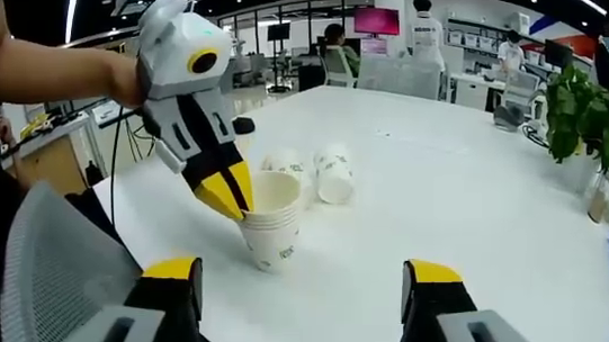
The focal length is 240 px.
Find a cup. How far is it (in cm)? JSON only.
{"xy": [336, 179], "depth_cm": 34.6}
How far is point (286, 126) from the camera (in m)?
0.71
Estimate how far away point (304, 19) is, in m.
5.17
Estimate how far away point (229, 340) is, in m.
0.17
